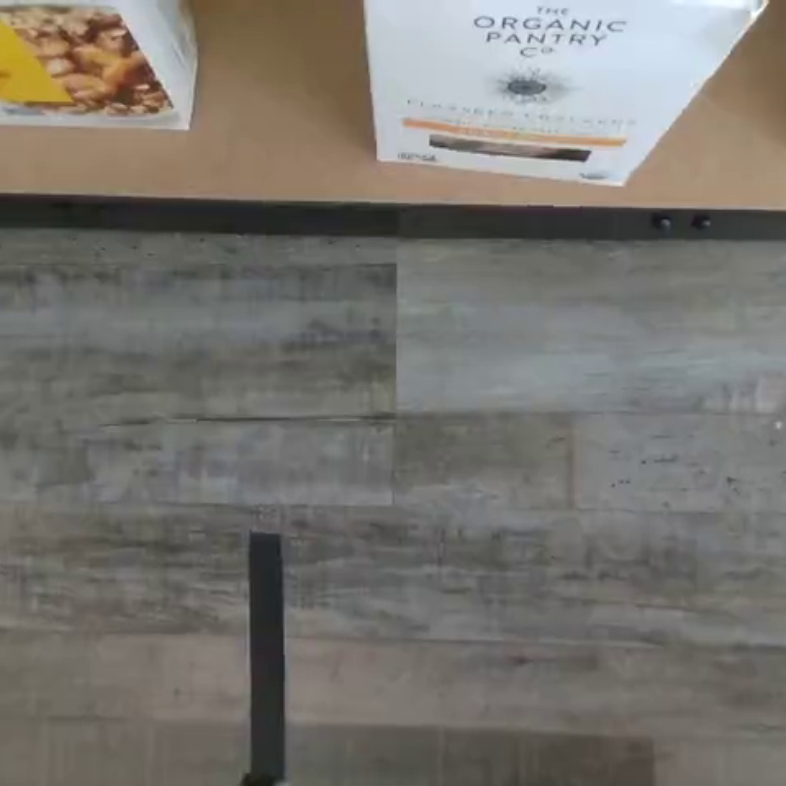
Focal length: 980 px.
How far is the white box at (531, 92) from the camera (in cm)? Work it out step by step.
True size ≈ 12.0 cm
Opposite edges: (372, 92), (696, 92)
Apparent size = 696 - 372 = 324 px
Depth = focal length * true size / apparent size = 980 * 12.0 / 324 = 36.3 cm
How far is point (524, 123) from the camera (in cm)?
39.9
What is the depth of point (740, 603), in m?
0.531
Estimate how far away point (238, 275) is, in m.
0.555
